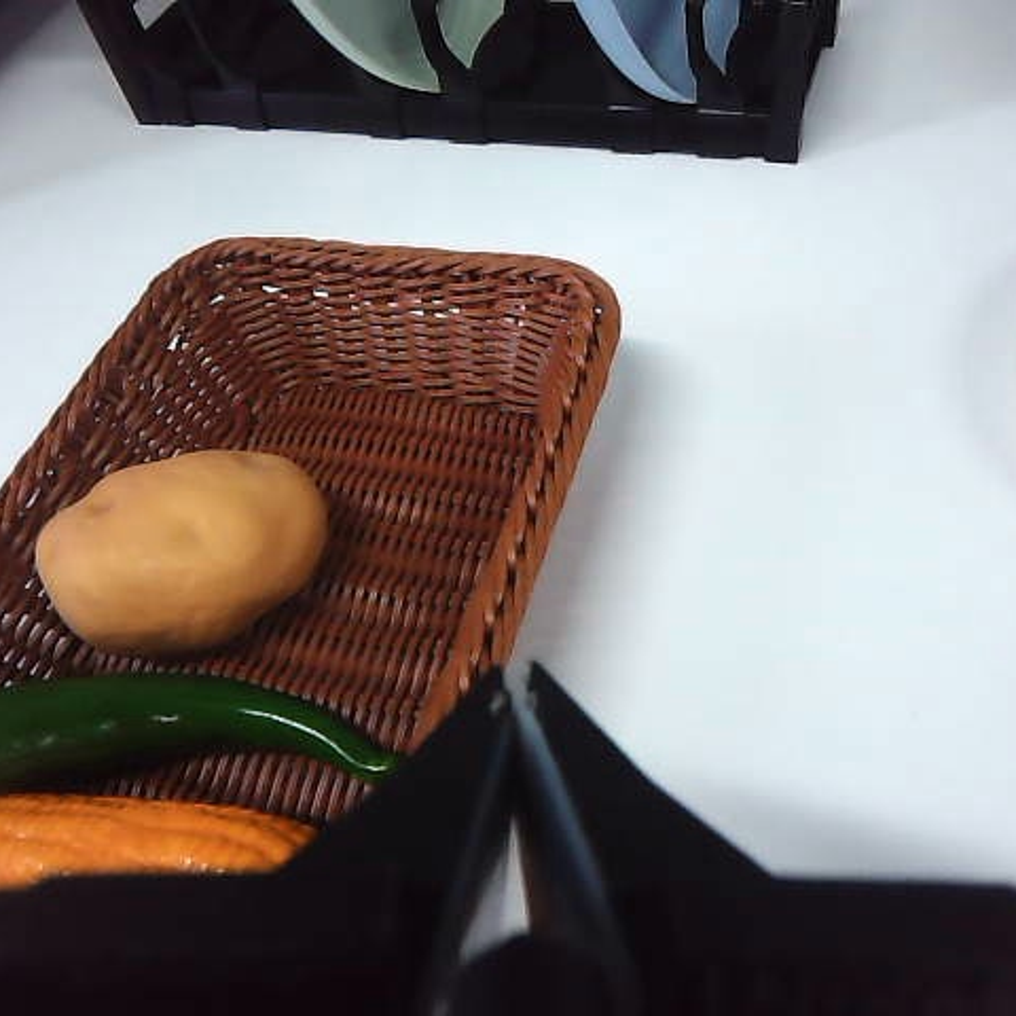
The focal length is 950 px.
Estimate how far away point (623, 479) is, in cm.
37.7
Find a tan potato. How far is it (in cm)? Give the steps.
Location: (195, 540)
Edges: (163, 459), (207, 647)
Apparent size = sqrt((207 - 163)^2 + (647 - 459)^2) = 193 px
Actual size ≈ 6.3 cm
Distance from the camera = focal length * actual size / apparent size = 950 * 6.3 / 193 = 31.0 cm
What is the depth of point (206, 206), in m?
0.541
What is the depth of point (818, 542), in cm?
34.5
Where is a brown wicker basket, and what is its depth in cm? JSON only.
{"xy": [430, 379], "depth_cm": 39.5}
